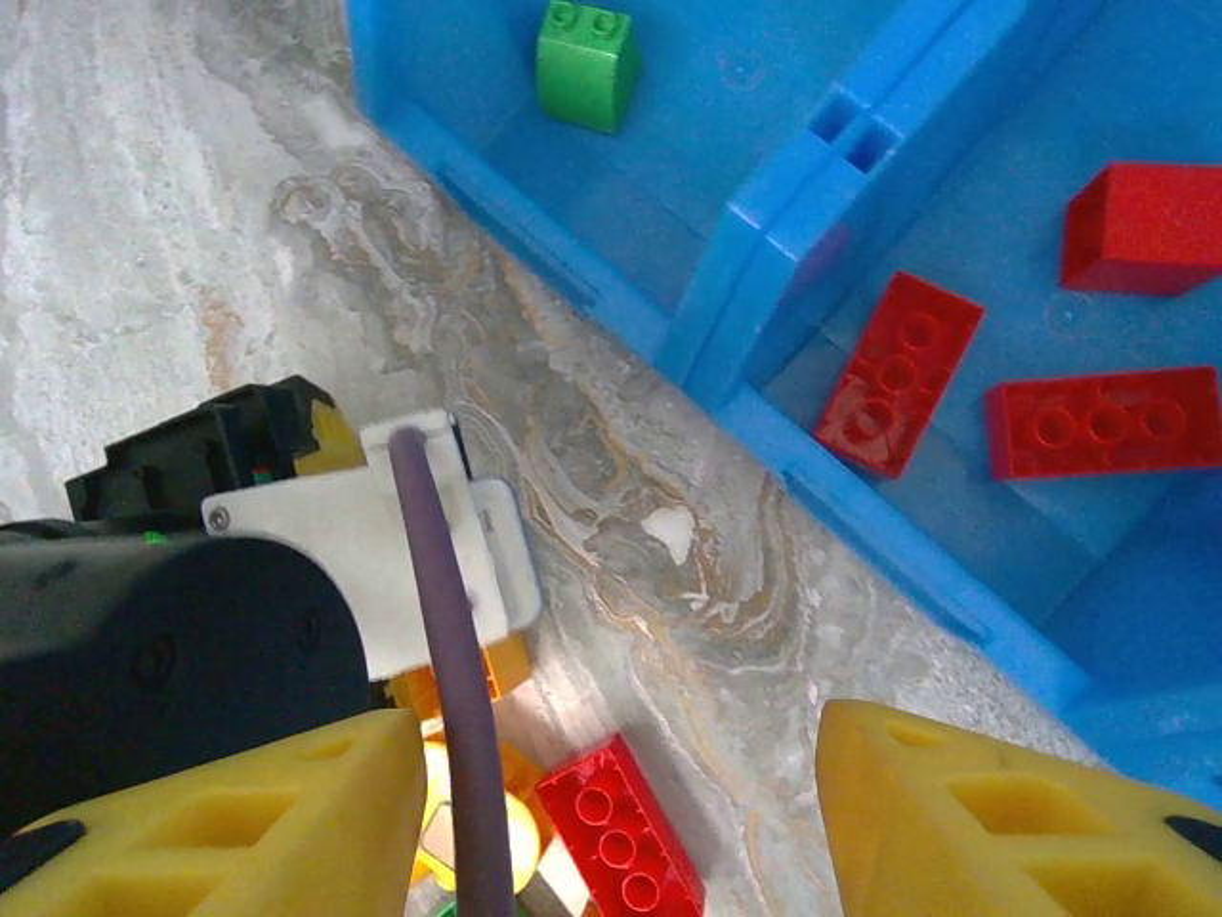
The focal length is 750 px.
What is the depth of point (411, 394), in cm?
30.5
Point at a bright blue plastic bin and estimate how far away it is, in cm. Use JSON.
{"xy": [766, 249], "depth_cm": 17.4}
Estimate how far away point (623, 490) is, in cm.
28.7
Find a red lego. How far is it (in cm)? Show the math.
Position in the image: (898, 371)
Opposite edges: (853, 354), (942, 398)
Size in pixels = sqrt((942 - 853)^2 + (398 - 354)^2) = 99 px
Real size ≈ 3.2 cm
Depth = focal length * real size / size in pixels = 750 * 3.2 / 99 = 24.2 cm
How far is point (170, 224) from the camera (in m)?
0.33
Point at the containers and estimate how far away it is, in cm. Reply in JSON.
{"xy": [802, 211], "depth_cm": 17.1}
